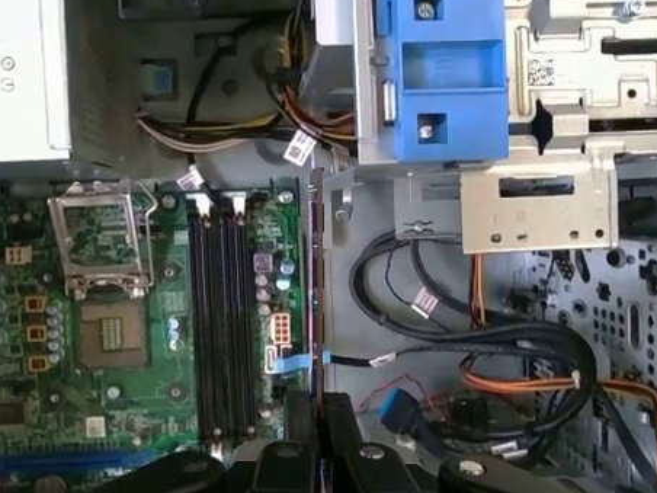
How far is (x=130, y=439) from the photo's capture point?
353 mm

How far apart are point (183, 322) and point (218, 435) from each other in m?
0.07

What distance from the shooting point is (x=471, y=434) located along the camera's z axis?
31.9 centimetres

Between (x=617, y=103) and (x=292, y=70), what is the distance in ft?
0.48

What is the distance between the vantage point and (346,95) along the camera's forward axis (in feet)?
1.02

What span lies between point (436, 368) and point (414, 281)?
59 mm

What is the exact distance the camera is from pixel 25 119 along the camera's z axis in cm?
19.9

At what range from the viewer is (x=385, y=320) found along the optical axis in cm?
36.9

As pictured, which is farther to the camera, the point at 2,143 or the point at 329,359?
the point at 329,359

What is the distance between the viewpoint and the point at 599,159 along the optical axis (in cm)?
22.5

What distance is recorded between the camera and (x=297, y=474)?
10.8 centimetres

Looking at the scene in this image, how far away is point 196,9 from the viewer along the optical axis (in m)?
0.21

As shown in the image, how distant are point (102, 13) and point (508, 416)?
33.2 centimetres

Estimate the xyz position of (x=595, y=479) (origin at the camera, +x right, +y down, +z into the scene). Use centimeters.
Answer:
(14.3, 12.5, 32.4)

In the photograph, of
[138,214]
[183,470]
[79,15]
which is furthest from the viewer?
[138,214]

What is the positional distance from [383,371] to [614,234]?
19.4 cm

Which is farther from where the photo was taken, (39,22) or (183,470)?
(39,22)

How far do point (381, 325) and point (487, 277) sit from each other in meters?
0.08

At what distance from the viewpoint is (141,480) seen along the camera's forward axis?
0.329 feet

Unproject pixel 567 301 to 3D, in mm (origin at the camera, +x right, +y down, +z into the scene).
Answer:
(139, 32, 347)

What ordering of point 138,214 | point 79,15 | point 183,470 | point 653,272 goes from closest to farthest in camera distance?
1. point 183,470
2. point 79,15
3. point 653,272
4. point 138,214

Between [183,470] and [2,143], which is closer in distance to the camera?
[183,470]

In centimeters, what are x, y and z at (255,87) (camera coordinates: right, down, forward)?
(-4.7, -10.0, 35.8)
